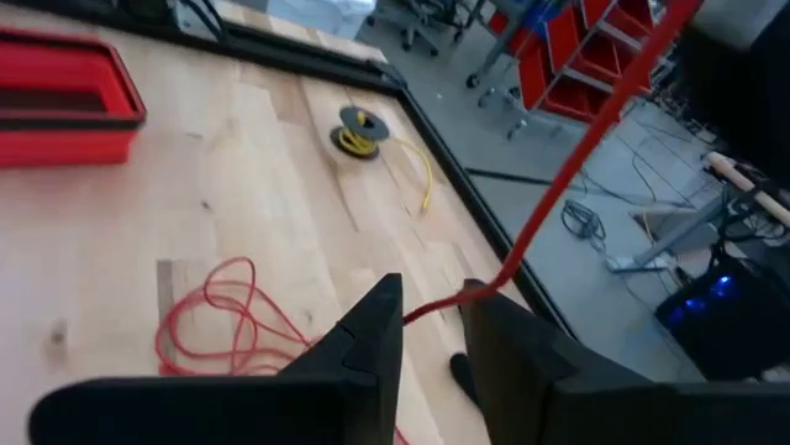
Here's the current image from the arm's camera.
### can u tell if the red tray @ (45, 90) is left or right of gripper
left

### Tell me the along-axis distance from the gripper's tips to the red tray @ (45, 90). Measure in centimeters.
25.8 cm

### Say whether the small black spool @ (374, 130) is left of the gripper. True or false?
true

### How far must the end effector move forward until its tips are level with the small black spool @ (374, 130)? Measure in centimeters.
41.0 cm

